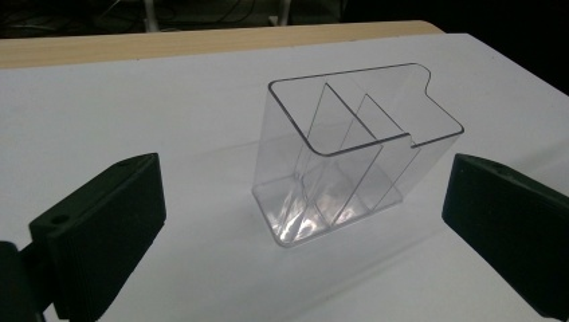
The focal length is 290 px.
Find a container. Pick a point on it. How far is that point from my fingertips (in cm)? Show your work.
Where the fingertips would meet: at (309, 180), depth: about 11.4 cm
Container: at (358, 132), depth: about 17.1 cm
Ahead = object depth - fingertip depth = 17.1 - 11.4 = 5.7 cm
Right of the fingertips: about 3.4 cm
Down from the fingertips: about -2.5 cm
Straight-line distance = sqrt(ahead^2 + right^2 + down^2) = sqrt(5.7^2 + 3.4^2 + (-2.5)^2) = 7.1 cm
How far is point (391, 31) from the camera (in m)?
0.55
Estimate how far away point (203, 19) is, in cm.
167.5
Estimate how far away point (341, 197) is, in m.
0.18
